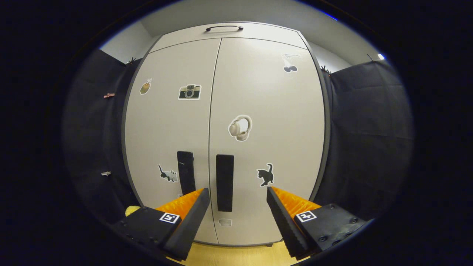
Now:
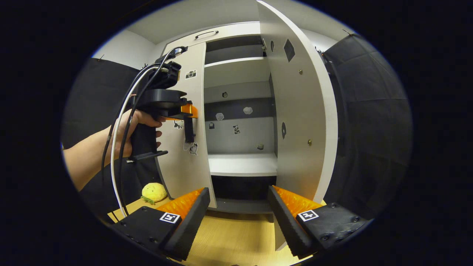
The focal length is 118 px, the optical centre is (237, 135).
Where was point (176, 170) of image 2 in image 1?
hidden
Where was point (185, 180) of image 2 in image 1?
hidden
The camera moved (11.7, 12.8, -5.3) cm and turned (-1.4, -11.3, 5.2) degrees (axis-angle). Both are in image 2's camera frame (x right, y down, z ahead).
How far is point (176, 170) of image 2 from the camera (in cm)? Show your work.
In image 1: hidden, so can't triangulate
Depth by eye: about 39.9 cm
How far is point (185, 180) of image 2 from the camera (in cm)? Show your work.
In image 1: hidden, so can't triangulate
Depth by eye: about 40.6 cm
